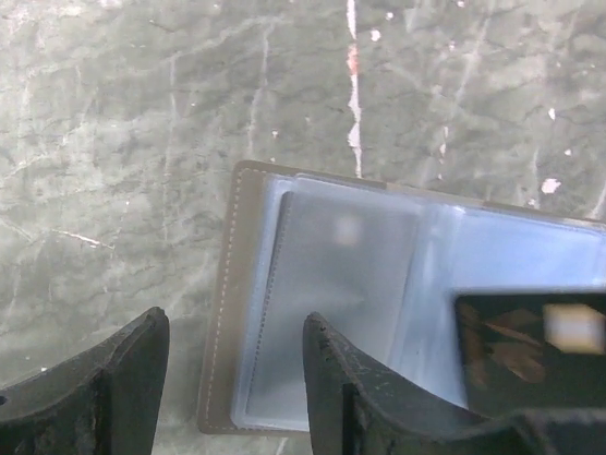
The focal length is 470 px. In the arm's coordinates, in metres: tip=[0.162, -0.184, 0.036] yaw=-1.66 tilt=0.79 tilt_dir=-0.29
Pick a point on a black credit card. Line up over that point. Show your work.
Black credit card: at (600, 348)
Spot straight below the gripper: (221, 300)
Offset right in the image ≈ 0.074 m
Offset up in the image ≈ 0.005 m (measured parallel to the ground, though from here the point appears below the landing spot)
Image right, in the arm's axes = (cos(yaw), sin(yaw)) = (cos(-1.66), sin(-1.66)) = (-0.089, -0.996)
Image up, in the arm's axes = (-sin(yaw), cos(yaw)) = (0.996, -0.089)
Move = offset right × image right + offset up × image up = 0.074 × (-0.089, -0.996) + 0.005 × (0.996, -0.089) = (-0.002, -0.074) m
Target = tip + move = (0.162, -0.184) + (-0.002, -0.074) = (0.160, -0.258) m
Distance to move = √((-0.002)² + (-0.074)²) = 0.074 m
Lined up to begin with (within 0.02 m)? 0.074 ≥ 0.02, so no
